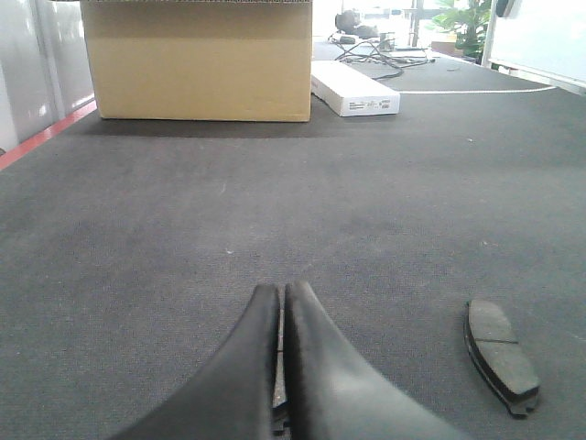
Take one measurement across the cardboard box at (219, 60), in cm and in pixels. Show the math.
True span ≈ 44.6 cm
Edges: (90, 60), (309, 60)
Span in the image = 309 - 90 = 219 px
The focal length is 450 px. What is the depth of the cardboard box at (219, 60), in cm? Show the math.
Distance = focal length · true span / span in the image = 450 · 44.6 / 219 = 91.6 cm
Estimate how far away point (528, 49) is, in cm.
156.0
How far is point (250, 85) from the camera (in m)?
0.948
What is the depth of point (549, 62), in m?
1.450
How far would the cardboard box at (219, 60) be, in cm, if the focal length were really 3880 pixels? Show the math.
Distance = focal length · true span / span in the image = 3880 · 44.6 / 219 = 790.2 cm
